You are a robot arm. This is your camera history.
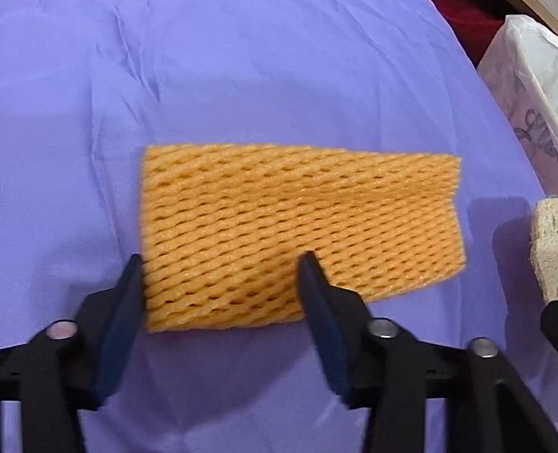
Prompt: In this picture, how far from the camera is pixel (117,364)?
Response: 7.6 centimetres

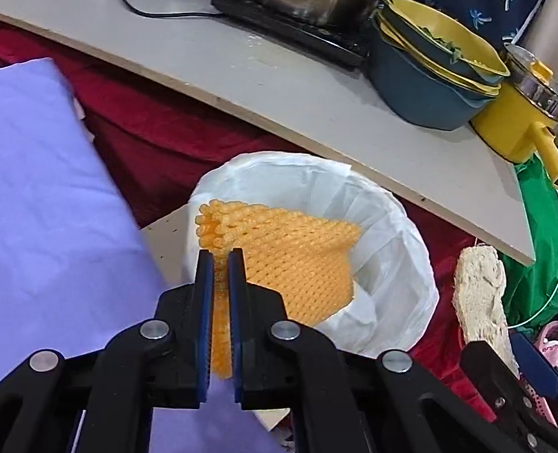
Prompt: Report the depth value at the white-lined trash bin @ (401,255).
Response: 37.7 centimetres

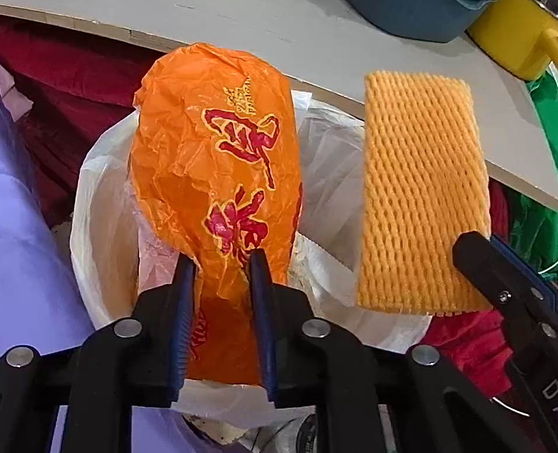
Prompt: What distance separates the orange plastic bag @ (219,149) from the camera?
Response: 11.6 centimetres

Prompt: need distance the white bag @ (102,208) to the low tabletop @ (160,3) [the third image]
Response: 23.5 centimetres

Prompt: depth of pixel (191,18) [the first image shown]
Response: 16.8 centimetres

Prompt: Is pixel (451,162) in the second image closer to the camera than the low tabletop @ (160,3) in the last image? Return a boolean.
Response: false

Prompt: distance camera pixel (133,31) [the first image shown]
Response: 15.4 centimetres

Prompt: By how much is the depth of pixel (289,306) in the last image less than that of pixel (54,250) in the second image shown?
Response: 18.0 centimetres

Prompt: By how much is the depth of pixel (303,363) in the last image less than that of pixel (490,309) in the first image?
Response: 8.6 centimetres

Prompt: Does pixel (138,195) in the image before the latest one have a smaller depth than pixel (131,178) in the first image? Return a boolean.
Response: false

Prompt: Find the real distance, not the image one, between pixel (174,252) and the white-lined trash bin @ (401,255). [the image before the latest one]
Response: 36.1 centimetres

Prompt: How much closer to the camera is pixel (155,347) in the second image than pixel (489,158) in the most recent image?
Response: 22.7 centimetres

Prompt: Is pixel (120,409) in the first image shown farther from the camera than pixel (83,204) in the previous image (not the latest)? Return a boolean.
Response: false

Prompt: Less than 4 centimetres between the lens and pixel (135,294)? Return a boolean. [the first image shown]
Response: false

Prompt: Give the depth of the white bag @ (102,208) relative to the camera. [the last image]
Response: 21.9 centimetres

